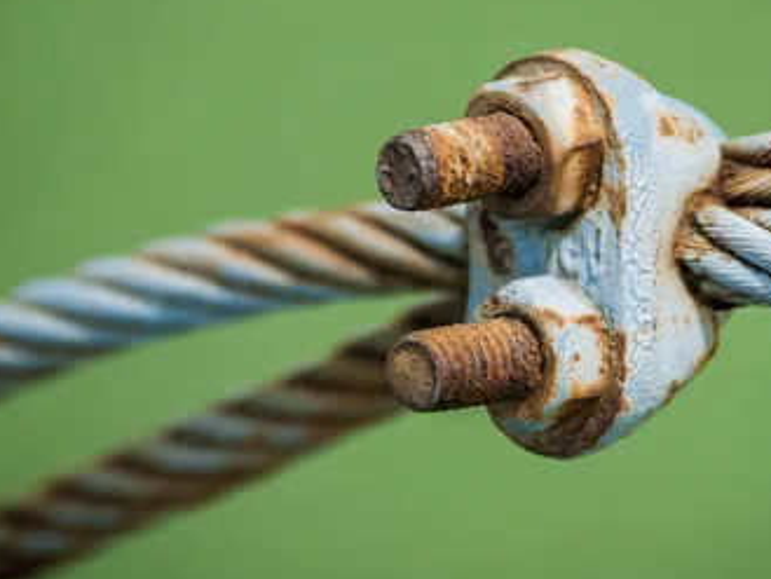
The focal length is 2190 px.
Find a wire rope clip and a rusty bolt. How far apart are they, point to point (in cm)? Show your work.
Wire rope clip: pixel (561, 251), depth ≈ 26.9 cm
Rusty bolt: pixel (458, 162), depth ≈ 25.5 cm
Gap across the image ≈ 1.6 cm
Depth gap = 26.9 - 25.5 = 1.4 cm
Total distance = sqrt(gap across the image^2 + depth gap^2) = sqrt(1.6^2 + 1.4^2) = 2.1 cm
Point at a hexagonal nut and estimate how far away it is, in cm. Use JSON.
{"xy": [563, 366], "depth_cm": 26.0}
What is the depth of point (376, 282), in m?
0.310
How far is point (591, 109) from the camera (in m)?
0.265
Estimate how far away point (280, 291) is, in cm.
31.6
